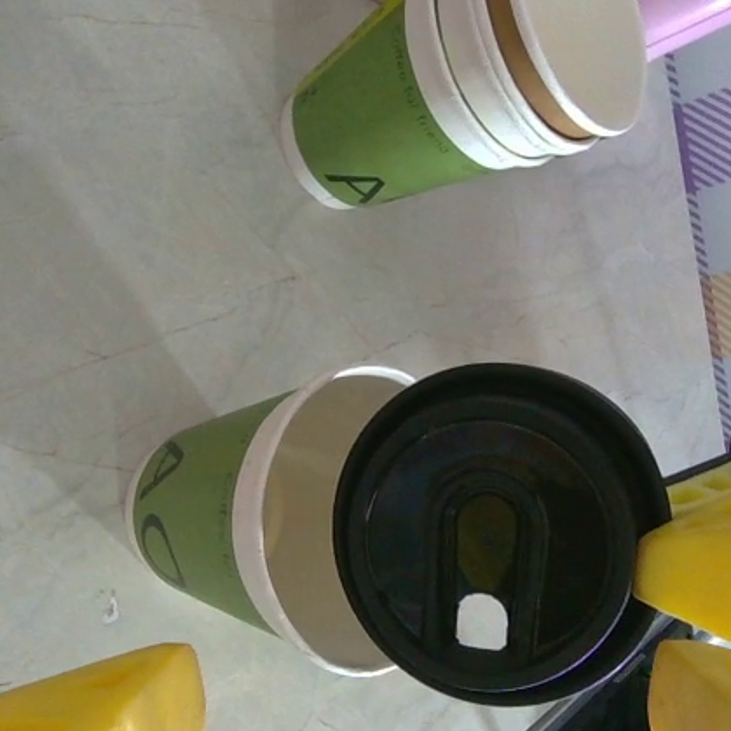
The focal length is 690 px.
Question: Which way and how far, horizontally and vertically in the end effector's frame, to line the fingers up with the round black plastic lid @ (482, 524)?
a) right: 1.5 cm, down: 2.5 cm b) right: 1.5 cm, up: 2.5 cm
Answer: a

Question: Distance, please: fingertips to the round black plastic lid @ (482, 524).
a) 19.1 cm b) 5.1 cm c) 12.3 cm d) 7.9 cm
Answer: d

